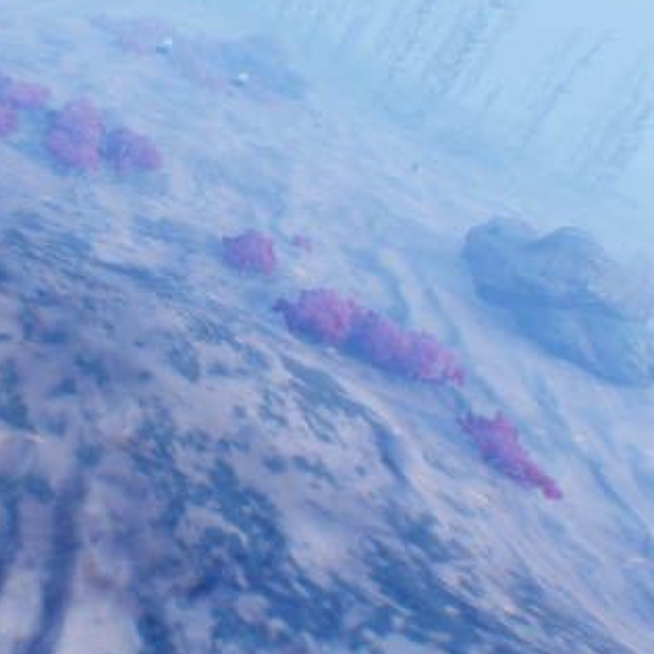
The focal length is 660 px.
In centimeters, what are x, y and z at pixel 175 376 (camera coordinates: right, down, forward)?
(-150, 46, 647)

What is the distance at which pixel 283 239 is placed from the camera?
14401 millimetres

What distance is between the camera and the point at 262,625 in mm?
4618

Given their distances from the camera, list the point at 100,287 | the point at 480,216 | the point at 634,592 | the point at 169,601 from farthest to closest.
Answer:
the point at 480,216 → the point at 634,592 → the point at 100,287 → the point at 169,601

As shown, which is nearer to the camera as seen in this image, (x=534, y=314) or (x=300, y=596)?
(x=300, y=596)

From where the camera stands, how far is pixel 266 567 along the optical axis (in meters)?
5.15

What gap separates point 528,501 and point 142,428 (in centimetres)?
607

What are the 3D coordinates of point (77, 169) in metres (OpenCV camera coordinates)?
(-5.04, -3.17, 12.47)

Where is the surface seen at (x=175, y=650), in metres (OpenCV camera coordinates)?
(-0.96, 1.92, 4.33)

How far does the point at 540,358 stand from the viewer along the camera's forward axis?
613 inches

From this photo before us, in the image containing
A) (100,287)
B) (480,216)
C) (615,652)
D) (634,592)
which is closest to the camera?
(615,652)

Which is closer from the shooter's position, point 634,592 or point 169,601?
point 169,601

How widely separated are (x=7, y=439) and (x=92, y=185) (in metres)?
8.72

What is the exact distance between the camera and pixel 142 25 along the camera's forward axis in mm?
23533

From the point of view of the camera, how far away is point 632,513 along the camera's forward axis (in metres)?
11.4

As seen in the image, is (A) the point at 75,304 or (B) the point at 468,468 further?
(B) the point at 468,468

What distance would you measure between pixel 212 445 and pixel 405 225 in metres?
13.9

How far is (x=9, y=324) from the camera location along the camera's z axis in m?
5.40

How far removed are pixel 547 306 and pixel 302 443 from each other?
35.7 ft

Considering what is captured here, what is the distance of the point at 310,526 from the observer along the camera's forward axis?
573 cm

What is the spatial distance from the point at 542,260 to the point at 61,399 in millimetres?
13196

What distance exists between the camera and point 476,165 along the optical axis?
30.6 meters

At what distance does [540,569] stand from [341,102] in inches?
991
